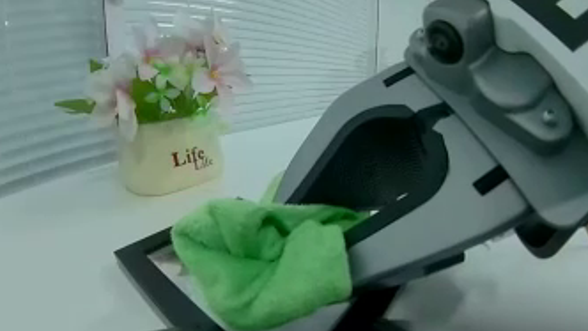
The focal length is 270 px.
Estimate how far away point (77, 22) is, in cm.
31.0
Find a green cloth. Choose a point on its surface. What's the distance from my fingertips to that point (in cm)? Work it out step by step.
Where the fingertips would meet: at (298, 314), depth ~ 11.0 cm
Green cloth: at (264, 264), depth ~ 11.5 cm
Forward = object depth - fingertip depth = 11.5 - 11.0 = 0.5 cm
Right of the fingertips ~ -1.5 cm
Down from the fingertips ~ -2.1 cm
Straight-line distance = sqrt(forward**2 + right**2 + down**2) = sqrt(0.5**2 + (-1.5)**2 + (-2.1)**2) = 2.6 cm
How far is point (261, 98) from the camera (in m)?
0.64
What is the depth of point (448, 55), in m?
0.10
